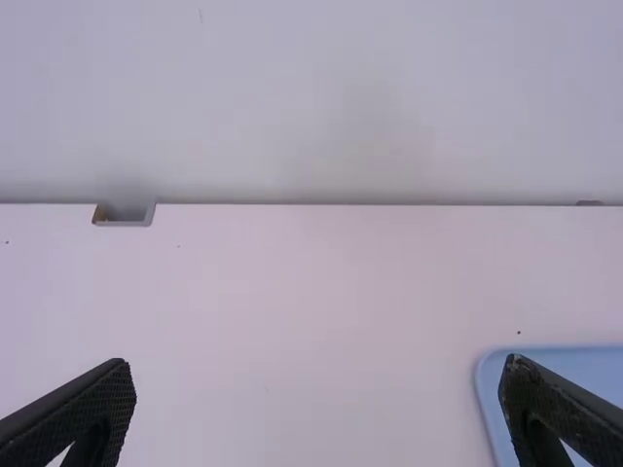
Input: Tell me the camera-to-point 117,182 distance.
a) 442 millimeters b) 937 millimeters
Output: a
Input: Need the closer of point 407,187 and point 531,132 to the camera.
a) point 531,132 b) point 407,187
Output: a
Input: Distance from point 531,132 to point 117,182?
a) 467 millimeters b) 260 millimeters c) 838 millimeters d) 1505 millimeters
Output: a
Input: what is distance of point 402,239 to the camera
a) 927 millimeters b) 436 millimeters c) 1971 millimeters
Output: b
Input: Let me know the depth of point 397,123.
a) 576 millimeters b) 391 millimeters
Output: b
